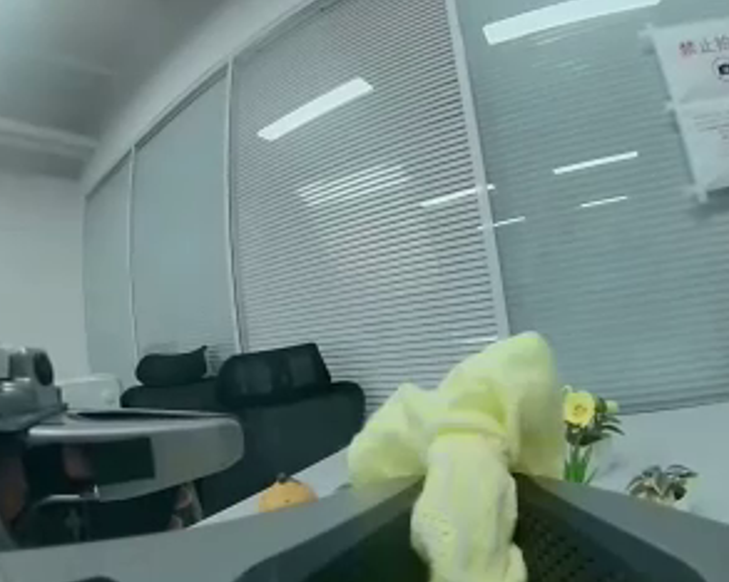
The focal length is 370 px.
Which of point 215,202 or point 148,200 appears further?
point 148,200

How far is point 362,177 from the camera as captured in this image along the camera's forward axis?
1226mm

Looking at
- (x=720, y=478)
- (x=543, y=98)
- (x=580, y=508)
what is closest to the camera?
(x=580, y=508)

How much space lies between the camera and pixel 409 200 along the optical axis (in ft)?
3.667

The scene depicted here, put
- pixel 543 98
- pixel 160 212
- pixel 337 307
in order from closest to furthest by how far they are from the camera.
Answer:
pixel 543 98 → pixel 337 307 → pixel 160 212

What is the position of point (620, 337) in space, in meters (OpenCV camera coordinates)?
(0.610, 0.116, 0.760)

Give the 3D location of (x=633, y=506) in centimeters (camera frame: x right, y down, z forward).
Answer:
(5.8, 5.1, 6.4)

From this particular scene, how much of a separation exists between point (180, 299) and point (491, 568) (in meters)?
2.086

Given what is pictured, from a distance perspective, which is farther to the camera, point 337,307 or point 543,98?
point 337,307

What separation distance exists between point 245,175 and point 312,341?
0.789 metres

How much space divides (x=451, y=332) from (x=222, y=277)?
110.6 centimetres

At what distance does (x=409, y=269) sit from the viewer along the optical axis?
43.82 inches

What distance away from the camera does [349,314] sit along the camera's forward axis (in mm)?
1247

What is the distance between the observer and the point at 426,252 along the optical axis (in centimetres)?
107.9

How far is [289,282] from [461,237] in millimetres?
686

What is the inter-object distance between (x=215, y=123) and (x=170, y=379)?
1198mm

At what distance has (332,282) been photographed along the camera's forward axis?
1294mm

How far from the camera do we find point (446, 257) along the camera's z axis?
104.0cm

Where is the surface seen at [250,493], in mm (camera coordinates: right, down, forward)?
(-367, 600, 1081)

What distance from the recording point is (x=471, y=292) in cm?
99.5

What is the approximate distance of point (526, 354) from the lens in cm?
11.1

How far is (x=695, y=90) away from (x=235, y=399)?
1574mm
